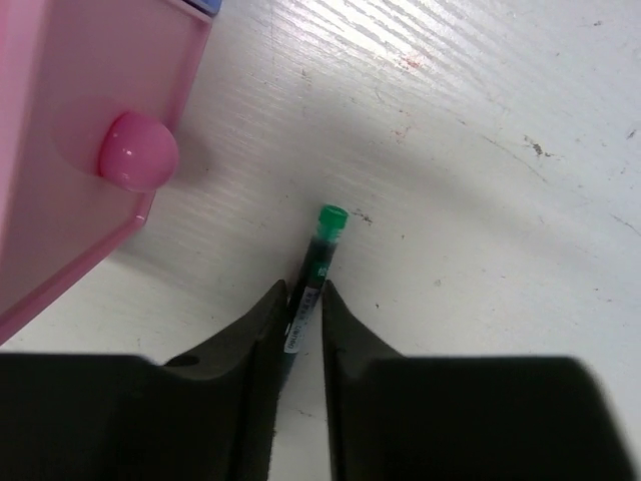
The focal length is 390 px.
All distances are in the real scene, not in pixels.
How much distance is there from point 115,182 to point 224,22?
0.197 feet

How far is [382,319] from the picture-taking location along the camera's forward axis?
0.155 meters

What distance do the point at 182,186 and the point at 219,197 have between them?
0.013m

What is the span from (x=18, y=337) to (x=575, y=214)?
0.222m

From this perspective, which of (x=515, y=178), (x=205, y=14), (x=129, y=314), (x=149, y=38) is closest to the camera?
(x=149, y=38)

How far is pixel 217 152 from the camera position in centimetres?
13.1

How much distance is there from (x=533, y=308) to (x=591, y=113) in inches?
2.85

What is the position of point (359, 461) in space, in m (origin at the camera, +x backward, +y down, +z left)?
(-0.042, 0.023, -0.004)

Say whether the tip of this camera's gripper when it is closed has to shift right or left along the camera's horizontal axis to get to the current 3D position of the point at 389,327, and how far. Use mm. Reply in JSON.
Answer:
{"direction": "right", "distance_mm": 33}

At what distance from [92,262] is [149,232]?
0.035m

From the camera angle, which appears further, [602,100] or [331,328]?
[602,100]

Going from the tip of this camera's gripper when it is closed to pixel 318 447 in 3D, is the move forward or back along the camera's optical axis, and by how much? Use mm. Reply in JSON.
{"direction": "forward", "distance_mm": 32}

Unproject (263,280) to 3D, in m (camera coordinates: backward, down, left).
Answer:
(-0.149, 0.013, 0.022)

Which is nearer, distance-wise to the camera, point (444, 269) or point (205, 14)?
point (205, 14)

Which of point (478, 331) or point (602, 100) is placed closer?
point (602, 100)

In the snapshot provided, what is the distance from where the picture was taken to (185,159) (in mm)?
132

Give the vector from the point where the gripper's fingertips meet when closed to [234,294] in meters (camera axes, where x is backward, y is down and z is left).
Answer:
(-0.002, 0.002, 0.027)

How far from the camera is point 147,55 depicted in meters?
0.088

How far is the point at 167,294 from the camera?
0.152m

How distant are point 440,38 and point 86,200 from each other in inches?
4.25

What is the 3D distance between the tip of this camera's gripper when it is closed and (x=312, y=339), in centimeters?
2.3

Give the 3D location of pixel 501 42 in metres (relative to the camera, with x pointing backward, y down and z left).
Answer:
(-0.118, -0.062, -0.055)

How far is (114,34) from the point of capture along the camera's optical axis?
70 mm

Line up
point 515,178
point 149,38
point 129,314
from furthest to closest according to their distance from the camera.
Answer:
point 129,314 → point 515,178 → point 149,38

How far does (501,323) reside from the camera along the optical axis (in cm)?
15.5

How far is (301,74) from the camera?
0.122 metres

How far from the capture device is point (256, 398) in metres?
0.077
